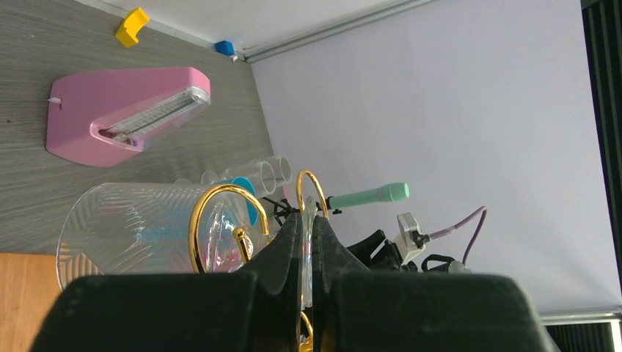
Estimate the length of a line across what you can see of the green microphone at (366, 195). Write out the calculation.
Actual size ≈ 21.1 cm
Endpoints: (326, 201), (408, 190)
Apparent size = √((408 - 326)² + (201 - 190)²) = 83 px
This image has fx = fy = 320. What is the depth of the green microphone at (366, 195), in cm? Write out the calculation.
Distance from the camera = focal length × actual size / apparent size = 320 × 21.1 / 83 = 81.3 cm
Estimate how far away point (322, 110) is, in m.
1.032
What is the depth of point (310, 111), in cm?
104.2
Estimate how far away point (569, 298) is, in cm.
95.8
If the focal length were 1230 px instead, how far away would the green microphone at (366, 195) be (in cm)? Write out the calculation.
Distance from the camera = focal length × actual size / apparent size = 1230 × 21.1 / 83 = 312.7 cm
